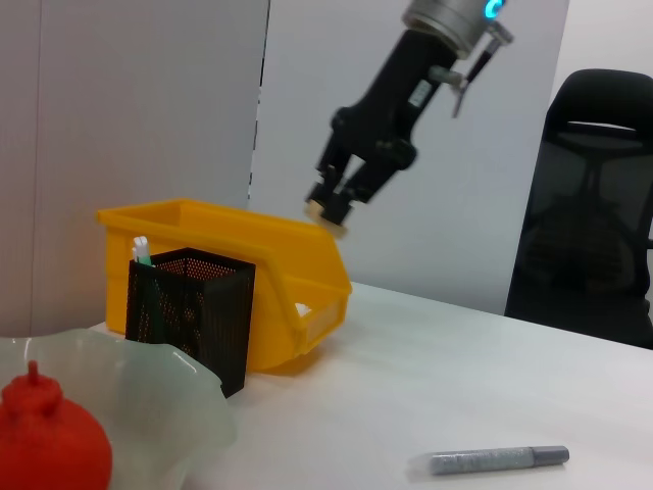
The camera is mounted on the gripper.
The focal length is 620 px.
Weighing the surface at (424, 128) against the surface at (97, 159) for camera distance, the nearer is the surface at (97, 159).
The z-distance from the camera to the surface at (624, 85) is 209.8 cm.
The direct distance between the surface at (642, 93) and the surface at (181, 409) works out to 212.6 cm.
